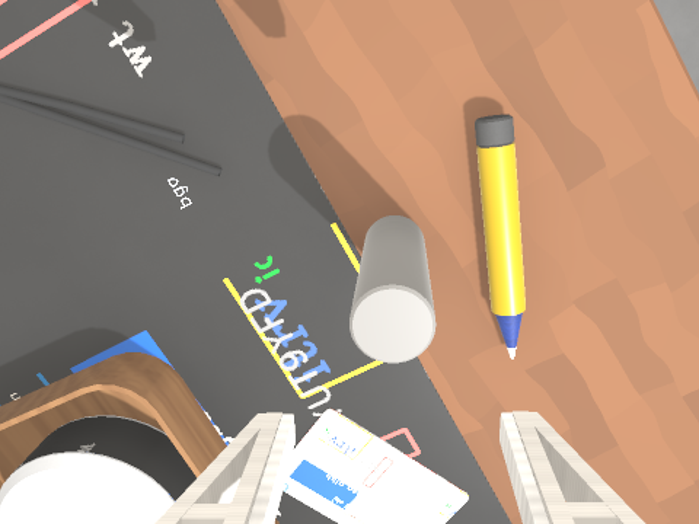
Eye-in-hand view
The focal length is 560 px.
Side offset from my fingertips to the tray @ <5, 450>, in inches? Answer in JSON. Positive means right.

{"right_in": -7.4}

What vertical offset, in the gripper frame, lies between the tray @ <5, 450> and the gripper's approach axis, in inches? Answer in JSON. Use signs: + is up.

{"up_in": -4.5}

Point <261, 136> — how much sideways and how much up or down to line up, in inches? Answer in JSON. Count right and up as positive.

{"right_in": -2.1, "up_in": 1.4}

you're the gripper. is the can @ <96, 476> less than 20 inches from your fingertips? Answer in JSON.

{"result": true}

